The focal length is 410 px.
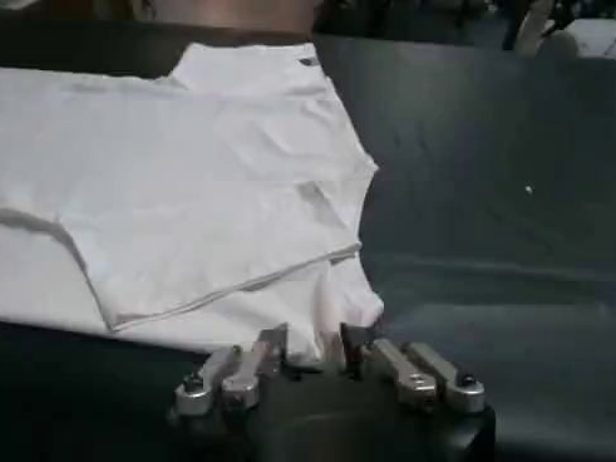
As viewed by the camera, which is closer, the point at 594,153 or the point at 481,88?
the point at 594,153

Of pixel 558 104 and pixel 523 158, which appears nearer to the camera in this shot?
pixel 523 158

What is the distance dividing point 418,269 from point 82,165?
32.0 cm

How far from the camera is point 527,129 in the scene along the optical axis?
481mm

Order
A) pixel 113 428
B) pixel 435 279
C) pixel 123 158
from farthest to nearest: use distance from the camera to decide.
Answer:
pixel 123 158
pixel 435 279
pixel 113 428

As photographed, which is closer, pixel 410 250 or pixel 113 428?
pixel 113 428

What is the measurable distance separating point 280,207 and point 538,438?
0.762ft

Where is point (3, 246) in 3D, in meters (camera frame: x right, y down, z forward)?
(-0.227, 0.012, 0.295)

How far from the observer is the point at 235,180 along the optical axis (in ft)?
1.211

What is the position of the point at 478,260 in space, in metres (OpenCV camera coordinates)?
(0.135, 0.023, 0.327)

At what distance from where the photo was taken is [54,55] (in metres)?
0.593

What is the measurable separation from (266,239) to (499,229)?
202mm

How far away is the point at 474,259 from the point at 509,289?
3.5 cm

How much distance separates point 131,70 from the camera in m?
0.559

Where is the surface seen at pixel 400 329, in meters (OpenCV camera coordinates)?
(0.063, 0.066, 0.277)

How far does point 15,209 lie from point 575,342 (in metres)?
0.421

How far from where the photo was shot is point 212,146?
1.348 feet

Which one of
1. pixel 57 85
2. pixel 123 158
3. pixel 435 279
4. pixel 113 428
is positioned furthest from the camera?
pixel 57 85

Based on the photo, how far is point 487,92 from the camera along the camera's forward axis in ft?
1.805

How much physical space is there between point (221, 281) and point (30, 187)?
21.9 centimetres

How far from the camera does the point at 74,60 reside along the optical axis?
22.99 inches

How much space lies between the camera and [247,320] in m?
0.243

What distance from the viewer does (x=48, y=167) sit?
373mm
